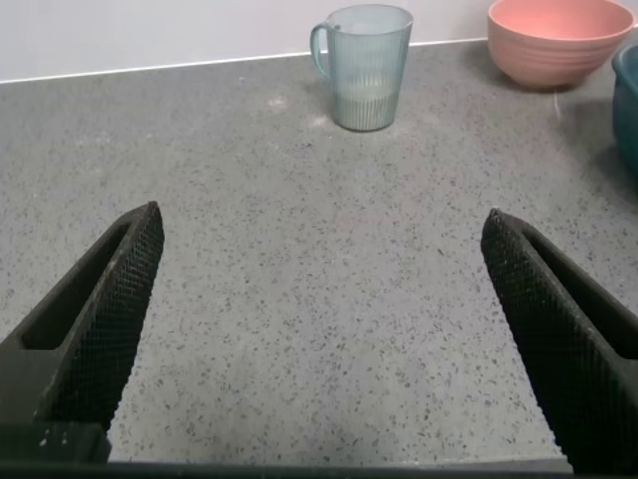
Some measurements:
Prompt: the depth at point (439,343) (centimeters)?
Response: around 29.6 centimeters

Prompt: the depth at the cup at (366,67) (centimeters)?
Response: around 42.2 centimeters

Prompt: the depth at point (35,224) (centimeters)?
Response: around 38.9 centimeters

